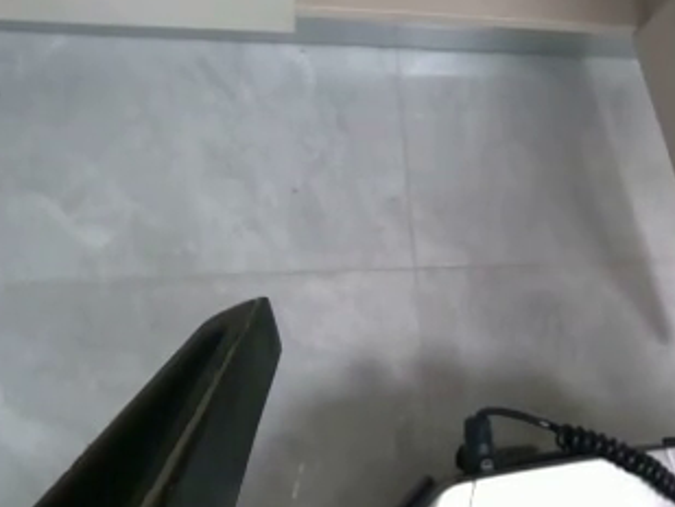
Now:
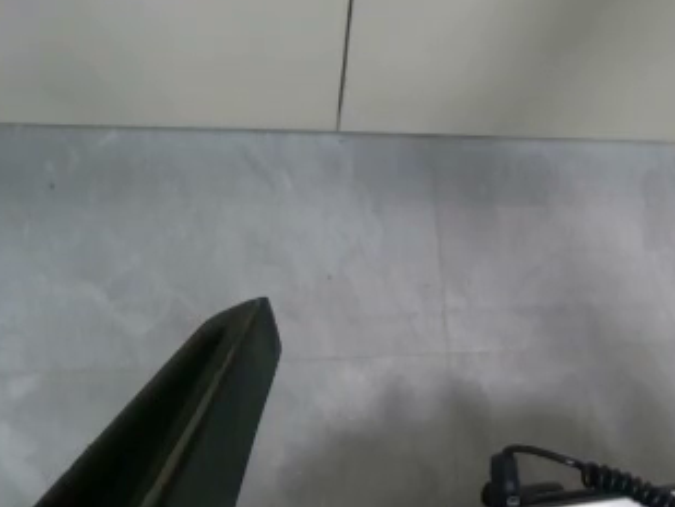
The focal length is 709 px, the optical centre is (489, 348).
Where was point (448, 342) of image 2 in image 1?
[416, 256]
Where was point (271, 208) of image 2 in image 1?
[231, 119]
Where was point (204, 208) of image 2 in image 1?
[160, 119]
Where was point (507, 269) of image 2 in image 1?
[475, 184]
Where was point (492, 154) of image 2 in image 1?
[458, 67]
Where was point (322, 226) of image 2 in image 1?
[283, 138]
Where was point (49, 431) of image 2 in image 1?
[6, 345]
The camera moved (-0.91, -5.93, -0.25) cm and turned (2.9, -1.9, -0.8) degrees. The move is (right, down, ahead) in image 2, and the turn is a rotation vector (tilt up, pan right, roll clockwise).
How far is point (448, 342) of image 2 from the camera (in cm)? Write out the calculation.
Match in image 1: (416, 256)
Lens distortion: small
Without the rotation = (416, 256) rotated by (-2.9, 1.9, 0.8) degrees = (441, 292)
Parallax in y = 292 - 342 = -50 px
Pixels from centre = 292 - 348 = -56 px
Depth = (focal length * move down - pixels from centre * move ahead) / parallax = (709 * (-5.93) - (-56) * (-0.25)) / (-50) = (-4204.37 - 14) / (-50) = -4218.37 / (-50) = 84.4 cm
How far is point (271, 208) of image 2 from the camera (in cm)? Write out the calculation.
Match in image 1: (231, 119)
Lens distortion: small
Without the rotation = (231, 119) rotated by (-2.9, 1.9, 0.8) degrees = (264, 157)
Parallax in y = 157 - 208 = -51 px
Pixels from centre = 157 - 348 = -191 px
Depth = (focal length * move down - pixels from centre * move ahead) / parallax = (709 * (-5.93) - (-191) * (-0.25)) / (-51) = (-4204.37 - 47.75) / (-51) = -4252.12 / (-51) = 83.4 cm
